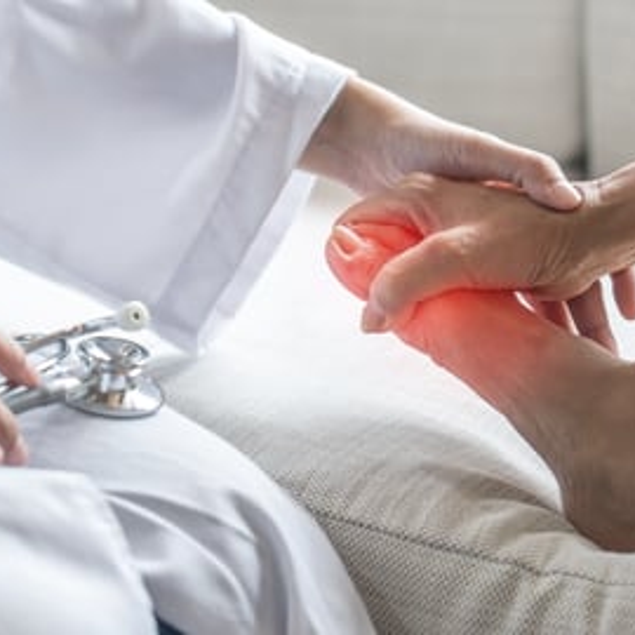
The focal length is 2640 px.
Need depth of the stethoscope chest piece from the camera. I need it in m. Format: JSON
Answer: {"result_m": 1.32}
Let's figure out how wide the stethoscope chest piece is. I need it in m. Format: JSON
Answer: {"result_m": 0.04}
